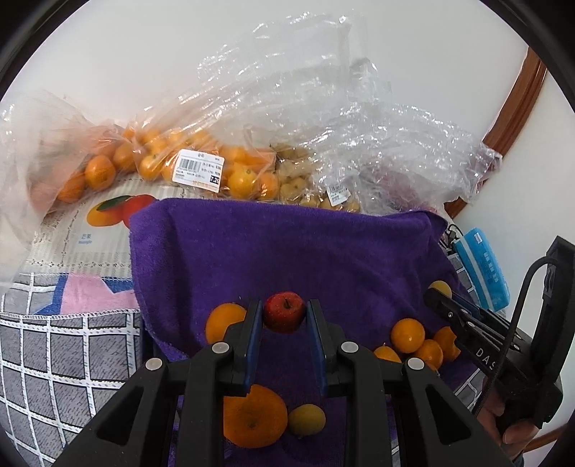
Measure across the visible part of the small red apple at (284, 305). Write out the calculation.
Actual size ≈ 2.3 cm
Edges: (284, 291), (284, 333)
Size in the image = 333 - 291 = 42 px
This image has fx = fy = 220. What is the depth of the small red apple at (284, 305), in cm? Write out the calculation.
Depth = focal length × actual size / size in the image = 220 × 2.3 / 42 = 12.0 cm
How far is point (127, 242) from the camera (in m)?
0.158
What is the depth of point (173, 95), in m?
0.166
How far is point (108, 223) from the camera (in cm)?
15.9
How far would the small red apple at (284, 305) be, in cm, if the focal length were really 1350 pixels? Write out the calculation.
Depth = focal length × actual size / size in the image = 1350 × 2.3 / 42 = 73.9 cm
